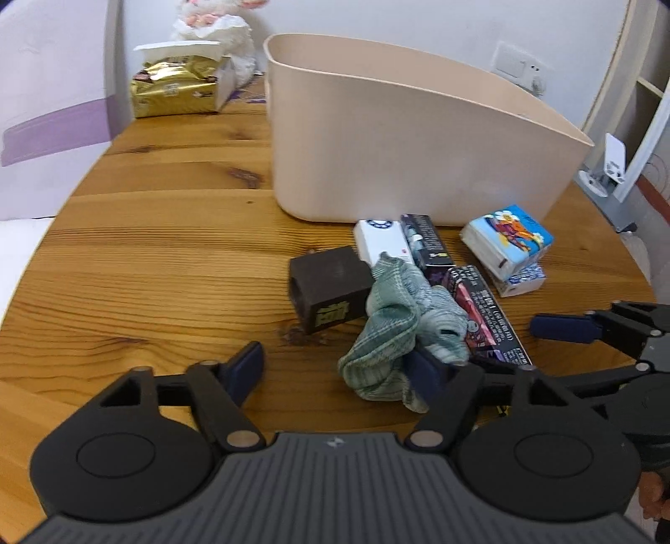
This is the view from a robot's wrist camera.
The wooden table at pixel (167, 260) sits 198 mm from the camera.
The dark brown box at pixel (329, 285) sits 164 mm from the camera.
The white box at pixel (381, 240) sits 217 mm from the camera.
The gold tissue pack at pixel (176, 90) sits 324 mm from the camera.
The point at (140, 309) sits 170 mm from the camera.
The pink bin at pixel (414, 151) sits 183 mm from the camera.
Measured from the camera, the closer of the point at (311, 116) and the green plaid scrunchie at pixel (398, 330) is the green plaid scrunchie at pixel (398, 330).
